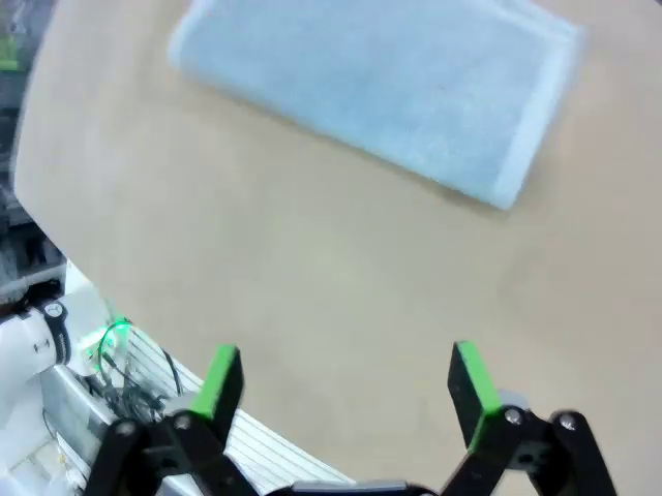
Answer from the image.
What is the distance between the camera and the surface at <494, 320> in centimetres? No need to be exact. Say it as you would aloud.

Thirty centimetres.

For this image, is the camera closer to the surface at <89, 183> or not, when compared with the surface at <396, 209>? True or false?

False.

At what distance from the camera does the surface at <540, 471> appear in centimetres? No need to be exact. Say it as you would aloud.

Eight centimetres.

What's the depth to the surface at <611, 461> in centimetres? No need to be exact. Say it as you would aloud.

Twenty-seven centimetres.

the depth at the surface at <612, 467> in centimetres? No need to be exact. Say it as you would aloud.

Twenty-seven centimetres.

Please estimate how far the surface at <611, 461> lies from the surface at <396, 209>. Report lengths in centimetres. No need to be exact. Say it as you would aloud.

Thirty-six centimetres.

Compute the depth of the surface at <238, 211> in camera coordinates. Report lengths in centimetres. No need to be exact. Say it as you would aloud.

Thirty-six centimetres.

